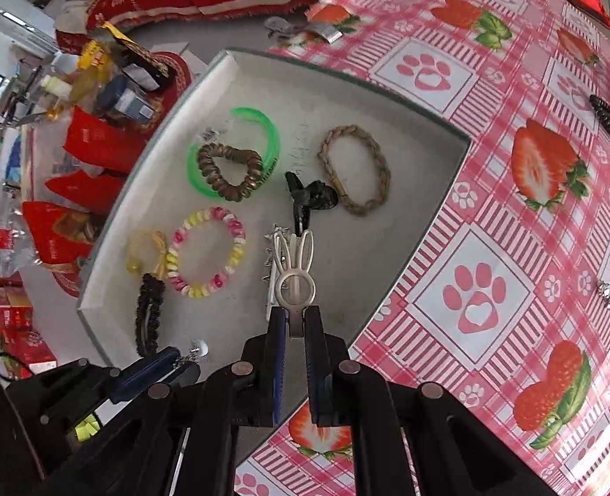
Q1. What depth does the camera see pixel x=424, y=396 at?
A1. 6.6cm

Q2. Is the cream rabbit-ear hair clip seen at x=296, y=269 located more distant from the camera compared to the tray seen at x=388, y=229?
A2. no

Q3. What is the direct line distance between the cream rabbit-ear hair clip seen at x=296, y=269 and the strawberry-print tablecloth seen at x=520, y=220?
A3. 15.6cm

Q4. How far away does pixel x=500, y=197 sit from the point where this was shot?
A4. 14.9cm

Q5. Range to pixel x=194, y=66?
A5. 88.2cm

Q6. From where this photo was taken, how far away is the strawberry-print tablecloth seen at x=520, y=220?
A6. 14.3cm

